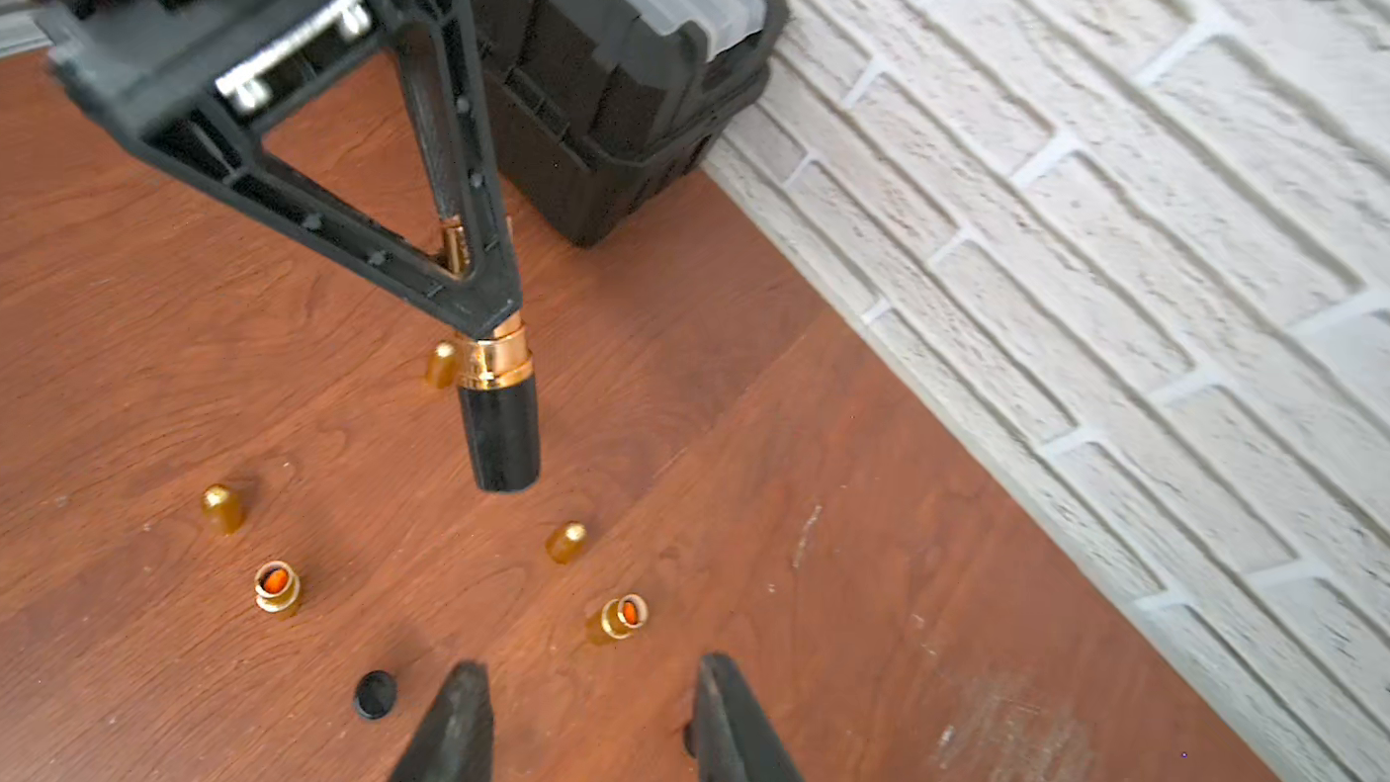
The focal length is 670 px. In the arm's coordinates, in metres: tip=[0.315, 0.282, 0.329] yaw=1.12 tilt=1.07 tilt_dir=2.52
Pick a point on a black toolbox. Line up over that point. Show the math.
Black toolbox: at (630, 12)
Going straight down, the gripper lands at: (411, 764)
Gap right in the image ~ 0.057 m
Gap up in the image ~ 0.370 m
Image right, in the arm's axes = (cos(yaw), sin(yaw)) = (cos(1.12), sin(1.12)) = (0.436, 0.900)
Image up, in the arm's axes = (-sin(yaw), cos(yaw)) = (-0.900, 0.436)
Move = gap right * image right + gap up * image up = 0.057 * (0.436, 0.900) + 0.370 * (-0.900, 0.436) = (-0.308, 0.213) m
Target = tip + move = (0.315, 0.282) + (-0.308, 0.213) = (0.007, 0.495) m
Distance to move = sqrt((-0.308)**2 + 0.213**2) = 0.374 m
Lined up already (within 0.02 m)? 0.374 >= 0.02, so no
